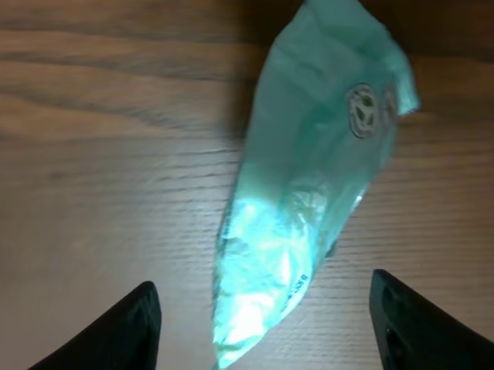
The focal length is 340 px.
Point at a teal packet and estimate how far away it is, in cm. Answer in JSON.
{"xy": [334, 90], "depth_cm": 9.1}
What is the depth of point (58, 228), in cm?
16.2
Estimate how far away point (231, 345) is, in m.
0.12
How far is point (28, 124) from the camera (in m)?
0.14
